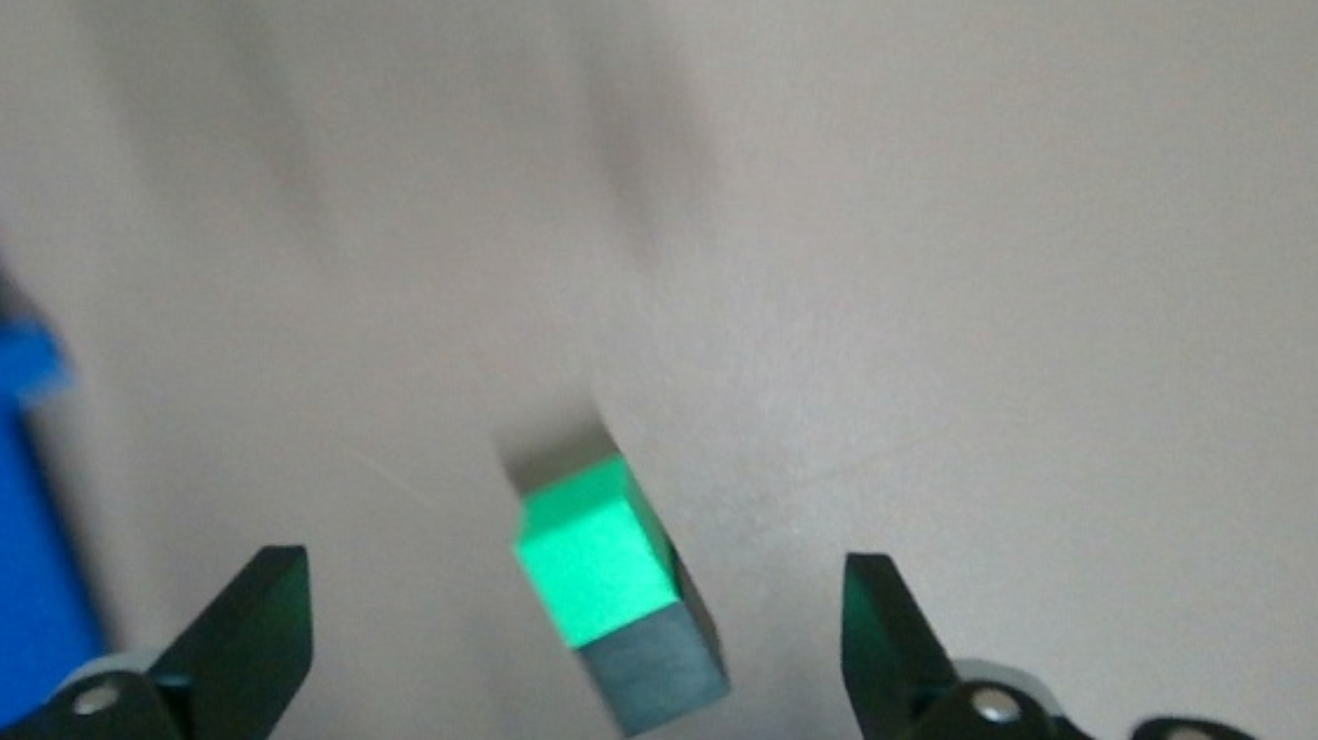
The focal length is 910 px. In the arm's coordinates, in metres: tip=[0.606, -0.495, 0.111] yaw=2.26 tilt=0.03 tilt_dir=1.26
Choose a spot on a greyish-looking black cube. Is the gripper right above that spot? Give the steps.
Greyish-looking black cube: pixel (661, 661)
Spot straight below the gripper: (596, 418)
Offset right in the image ≈ 0.019 m
Offset up in the image ≈ -0.073 m
Image right, in the arm's axes = (cos(yaw), sin(yaw)) = (cos(2.26), sin(2.26)) = (-0.636, 0.772)
Image up, in the arm's axes = (-sin(yaw), cos(yaw)) = (-0.772, -0.636)
Move = offset right × image right + offset up × image up = 0.019 × (-0.636, 0.772) + (-0.073) × (-0.772, -0.636) = (0.044, 0.061) m
Target = tip + move = (0.606, -0.495) + (0.044, 0.061) = (0.650, -0.434) m
Distance to move = √(0.044² + 0.061²) = 0.075 m
Lined up (within 0.02 m)? 0.075 ≥ 0.02, so no
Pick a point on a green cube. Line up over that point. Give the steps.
Green cube: pixel (593, 549)
Spot straight below the gripper: (596, 418)
Offset right in the image ≈ 0.000 m
Offset up in the image ≈ -0.028 m
Image right, in the arm's axes = (cos(yaw), sin(yaw)) = (cos(2.26), sin(2.26)) = (-0.636, 0.772)
Image up, in the arm's axes = (-sin(yaw), cos(yaw)) = (-0.772, -0.636)
Move = offset right × image right + offset up × image up = 0.000 × (-0.636, 0.772) + (-0.028) × (-0.772, -0.636) = (0.022, 0.018) m
Target = tip + move = (0.606, -0.495) + (0.022, 0.018) = (0.628, -0.477) m
Distance to move = √(0.022² + 0.018²) = 0.028 m
Lined up to begin with (within 0.02 m)? 0.028 ≥ 0.02, so no
